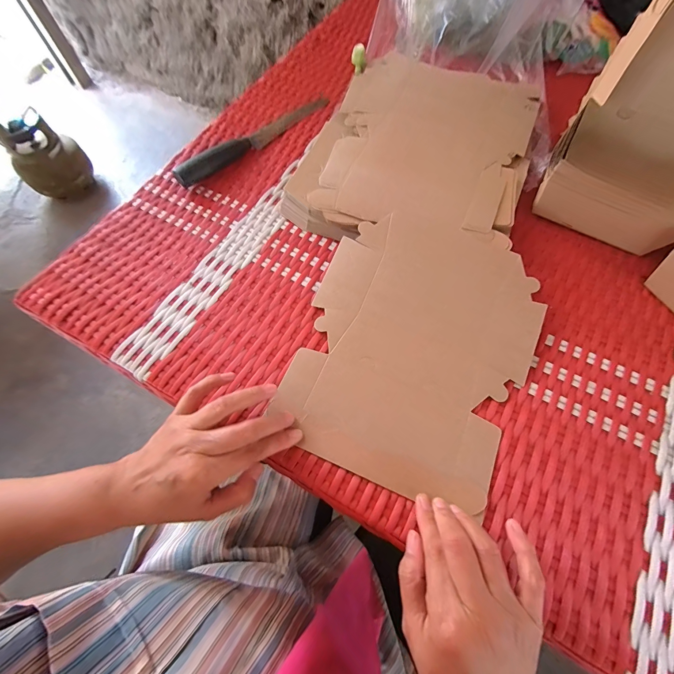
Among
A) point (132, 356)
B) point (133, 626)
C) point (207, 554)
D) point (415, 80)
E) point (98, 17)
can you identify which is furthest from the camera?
point (98, 17)

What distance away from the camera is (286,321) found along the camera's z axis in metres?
0.340

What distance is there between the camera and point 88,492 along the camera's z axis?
260 mm

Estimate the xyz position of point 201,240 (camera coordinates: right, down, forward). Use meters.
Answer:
(-0.158, -0.112, 0.384)

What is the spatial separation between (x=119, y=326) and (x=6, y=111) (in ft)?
7.666

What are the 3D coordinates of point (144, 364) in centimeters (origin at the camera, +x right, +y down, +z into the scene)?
(-18.5, 2.6, 31.7)

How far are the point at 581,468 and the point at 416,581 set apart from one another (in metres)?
0.168

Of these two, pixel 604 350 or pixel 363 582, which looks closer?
pixel 604 350

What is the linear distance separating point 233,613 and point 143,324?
0.866 feet

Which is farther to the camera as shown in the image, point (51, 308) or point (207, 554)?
point (207, 554)

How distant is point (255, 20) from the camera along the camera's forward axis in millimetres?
1255

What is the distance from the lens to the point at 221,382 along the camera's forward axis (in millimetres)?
284

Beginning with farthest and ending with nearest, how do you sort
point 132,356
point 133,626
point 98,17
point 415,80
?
1. point 98,17
2. point 415,80
3. point 132,356
4. point 133,626

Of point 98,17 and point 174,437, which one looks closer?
point 174,437

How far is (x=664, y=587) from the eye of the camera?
24.2cm

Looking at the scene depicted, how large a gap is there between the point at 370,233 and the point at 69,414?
1.177m

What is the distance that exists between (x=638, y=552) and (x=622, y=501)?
0.114ft

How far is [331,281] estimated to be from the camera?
350mm

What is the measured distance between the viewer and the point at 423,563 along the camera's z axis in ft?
0.751

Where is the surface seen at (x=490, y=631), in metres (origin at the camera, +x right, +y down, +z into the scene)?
(0.091, 0.174, 0.196)

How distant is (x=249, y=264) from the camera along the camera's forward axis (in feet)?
1.217

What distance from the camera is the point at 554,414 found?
298 mm

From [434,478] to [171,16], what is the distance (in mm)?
2090
